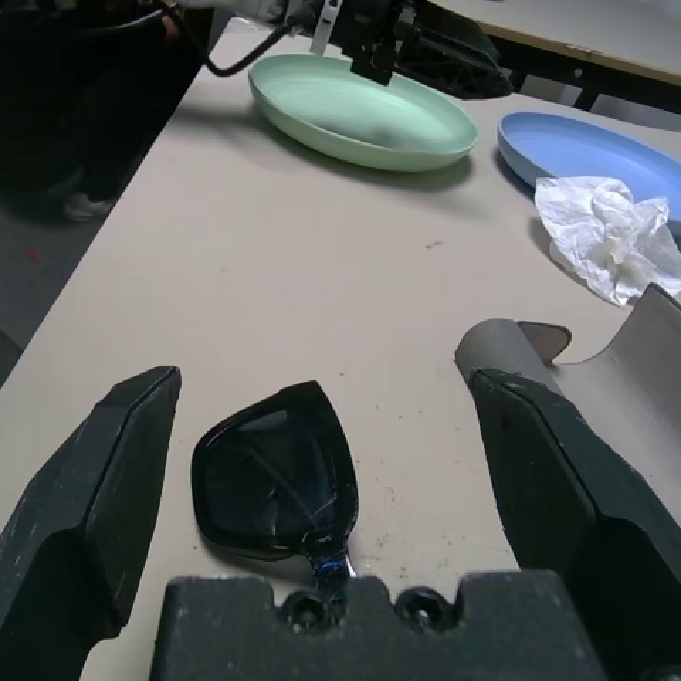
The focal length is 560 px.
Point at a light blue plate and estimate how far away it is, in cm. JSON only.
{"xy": [545, 145], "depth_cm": 50.6}
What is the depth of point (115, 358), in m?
0.227
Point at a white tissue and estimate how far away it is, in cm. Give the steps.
Location: (610, 240)
Edges: (597, 177), (625, 303)
Apparent size = √((625 - 597)² + (303 - 177)²) = 129 px
Actual size ≈ 8.4 cm
Distance from the camera = focal length · actual size / apparent size = 560 · 8.4 / 129 = 36.5 cm
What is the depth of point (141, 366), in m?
0.227
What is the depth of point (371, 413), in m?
0.234
